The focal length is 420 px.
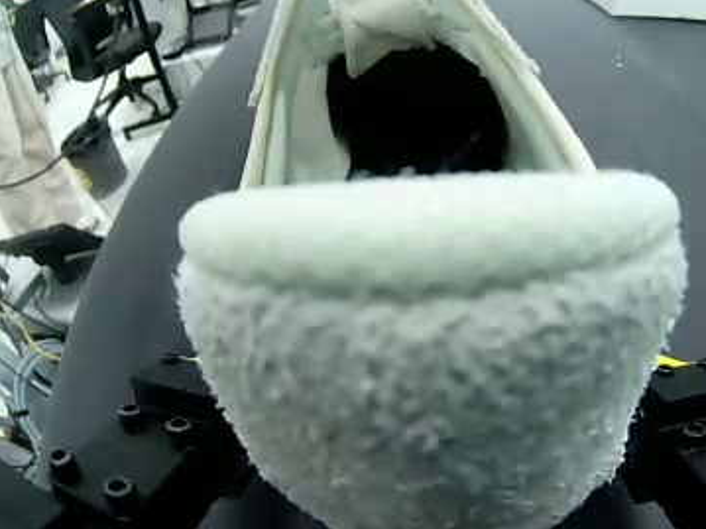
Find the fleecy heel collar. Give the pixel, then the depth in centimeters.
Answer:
[429,341], 4.2 centimeters

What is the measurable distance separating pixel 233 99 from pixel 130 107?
2.347 meters

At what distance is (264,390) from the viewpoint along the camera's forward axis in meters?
0.050

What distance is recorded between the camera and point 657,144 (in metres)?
0.179

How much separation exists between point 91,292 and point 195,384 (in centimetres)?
15.9

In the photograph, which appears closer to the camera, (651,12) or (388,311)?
(388,311)

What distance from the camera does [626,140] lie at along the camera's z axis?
18.6 centimetres

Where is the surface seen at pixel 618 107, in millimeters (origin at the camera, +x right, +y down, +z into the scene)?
(163, -95, 206)

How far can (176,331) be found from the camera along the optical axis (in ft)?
0.552

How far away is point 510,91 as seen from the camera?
9.1 centimetres

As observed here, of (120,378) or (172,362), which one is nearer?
(172,362)

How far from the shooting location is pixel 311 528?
112mm

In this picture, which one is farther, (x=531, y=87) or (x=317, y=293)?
(x=531, y=87)

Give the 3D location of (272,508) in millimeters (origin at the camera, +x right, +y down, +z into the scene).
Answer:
(-30, 80, 118)

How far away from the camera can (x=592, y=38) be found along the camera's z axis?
27.1cm

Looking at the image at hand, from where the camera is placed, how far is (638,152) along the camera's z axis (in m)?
0.179

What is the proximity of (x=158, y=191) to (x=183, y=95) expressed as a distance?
1.875 m

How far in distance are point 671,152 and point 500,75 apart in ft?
0.523
